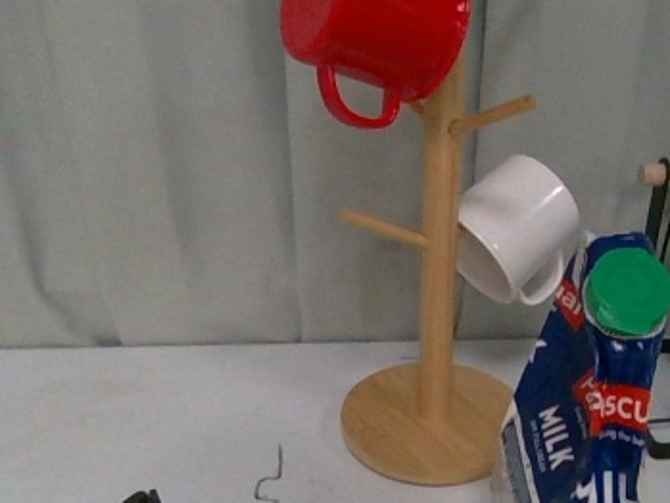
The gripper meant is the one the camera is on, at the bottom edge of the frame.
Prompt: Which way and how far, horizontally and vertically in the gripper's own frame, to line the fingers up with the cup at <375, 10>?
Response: It's 16 millimetres to the left and 26 millimetres up in the gripper's frame.

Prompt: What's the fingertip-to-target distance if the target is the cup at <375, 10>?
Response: 283 millimetres, roughly.

